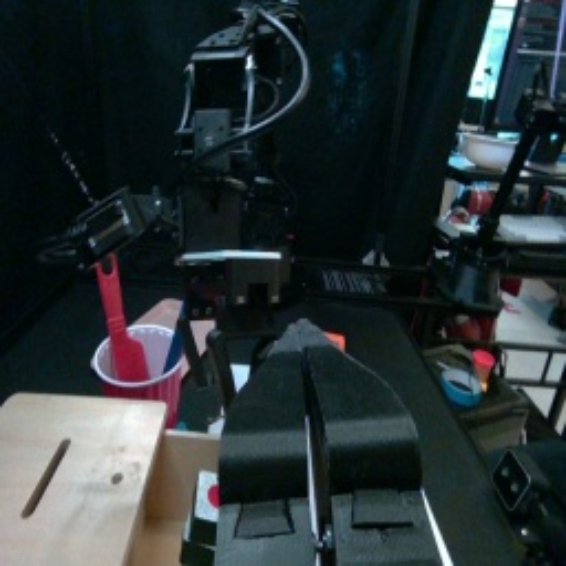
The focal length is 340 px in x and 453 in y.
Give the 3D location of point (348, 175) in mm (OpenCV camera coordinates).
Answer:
(197, -251, 1056)

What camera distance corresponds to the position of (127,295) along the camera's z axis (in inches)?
30.34

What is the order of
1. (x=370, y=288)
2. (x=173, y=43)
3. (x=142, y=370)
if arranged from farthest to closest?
(x=370, y=288)
(x=173, y=43)
(x=142, y=370)

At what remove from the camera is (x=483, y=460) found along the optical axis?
1.750 feet

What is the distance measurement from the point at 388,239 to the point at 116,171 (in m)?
0.85

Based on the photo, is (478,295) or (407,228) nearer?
(478,295)

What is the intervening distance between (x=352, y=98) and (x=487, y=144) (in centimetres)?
64.2

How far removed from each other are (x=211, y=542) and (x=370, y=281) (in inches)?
33.71

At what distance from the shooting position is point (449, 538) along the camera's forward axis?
428mm

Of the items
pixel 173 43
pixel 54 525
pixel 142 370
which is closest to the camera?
pixel 54 525

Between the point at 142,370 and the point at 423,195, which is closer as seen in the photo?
the point at 142,370

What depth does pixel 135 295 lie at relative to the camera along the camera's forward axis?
30.47 inches

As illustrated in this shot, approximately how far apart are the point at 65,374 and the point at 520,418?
124.5 cm

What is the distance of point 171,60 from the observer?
35.16 inches

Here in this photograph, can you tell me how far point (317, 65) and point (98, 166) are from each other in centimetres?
63.2

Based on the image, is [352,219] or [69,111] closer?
[69,111]

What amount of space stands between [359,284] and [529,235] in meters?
0.74

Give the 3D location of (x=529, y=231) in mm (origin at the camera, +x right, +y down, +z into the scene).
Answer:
(954, -155, 1314)

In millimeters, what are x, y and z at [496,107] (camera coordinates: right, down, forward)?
(832, -520, 1324)

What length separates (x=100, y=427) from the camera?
1.028ft

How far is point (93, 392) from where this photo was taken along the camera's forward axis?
1.748 ft

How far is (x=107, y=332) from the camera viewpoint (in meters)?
0.66

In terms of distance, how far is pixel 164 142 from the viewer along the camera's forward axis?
0.95m
